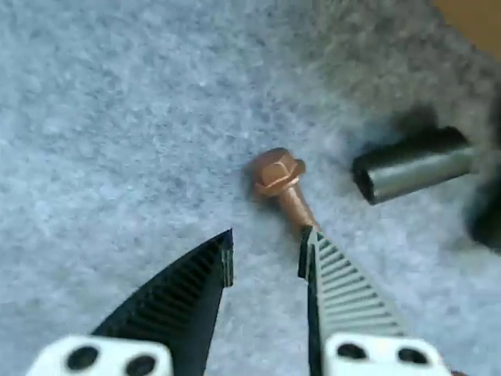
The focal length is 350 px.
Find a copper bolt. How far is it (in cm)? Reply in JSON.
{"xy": [279, 178], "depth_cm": 12.4}
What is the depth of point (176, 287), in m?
0.098
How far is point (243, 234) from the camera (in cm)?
13.4
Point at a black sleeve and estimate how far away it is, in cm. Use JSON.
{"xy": [413, 164], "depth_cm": 12.2}
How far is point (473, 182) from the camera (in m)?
0.135
